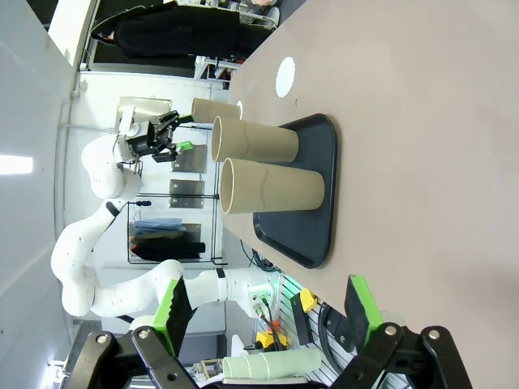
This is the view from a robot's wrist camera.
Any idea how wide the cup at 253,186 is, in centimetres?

Approximately 7.1 centimetres.

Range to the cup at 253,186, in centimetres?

Approximately 42.0 centimetres.

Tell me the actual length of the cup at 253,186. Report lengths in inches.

Approximately 6.7 inches.

